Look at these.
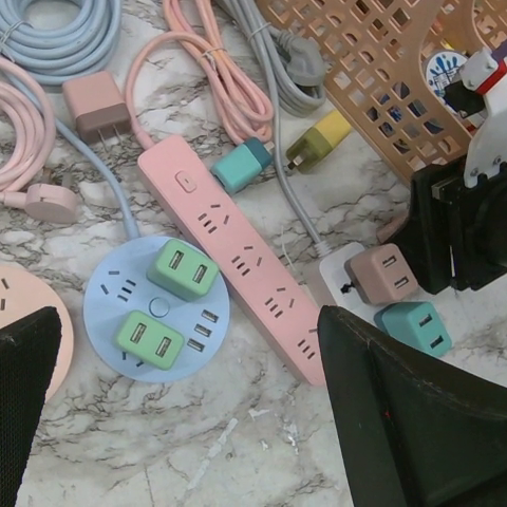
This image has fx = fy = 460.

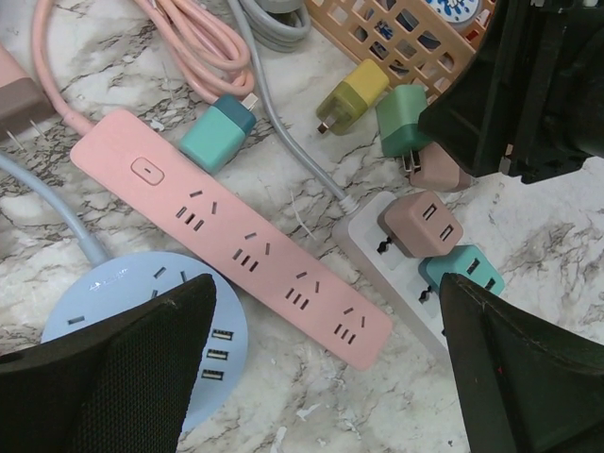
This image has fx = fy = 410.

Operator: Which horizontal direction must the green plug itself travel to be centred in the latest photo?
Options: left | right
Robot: left
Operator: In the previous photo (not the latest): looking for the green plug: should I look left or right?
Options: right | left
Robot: left
